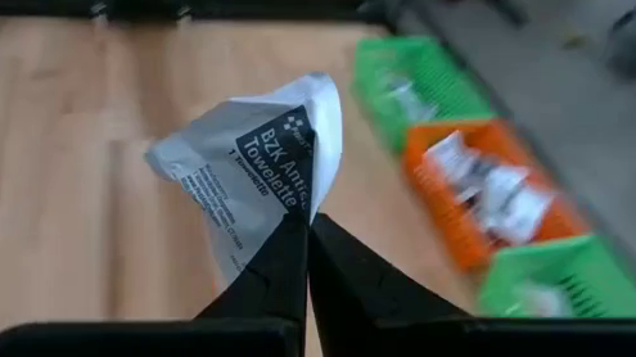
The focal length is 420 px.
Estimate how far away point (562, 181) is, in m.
1.81
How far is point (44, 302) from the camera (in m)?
0.30
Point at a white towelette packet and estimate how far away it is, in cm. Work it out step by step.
Location: (251, 158)
Edges: (201, 207), (340, 117)
Apparent span = √((340 − 201)² + (207 − 117)²) = 166 px
Physical span ≈ 4.7 cm
Distance from the camera = focal length × physical span ÷ apparent span = 420 × 4.7 ÷ 166 = 11.9 cm
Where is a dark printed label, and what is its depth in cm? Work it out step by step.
Location: (276, 147)
Edges: (235, 157), (311, 162)
Apparent span = √((311 − 235)² + (162 − 157)²) = 76 px
Physical span ≈ 2.1 cm
Distance from the camera = focal length × physical span ÷ apparent span = 420 × 2.1 ÷ 76 = 11.6 cm
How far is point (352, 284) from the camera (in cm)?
6.8
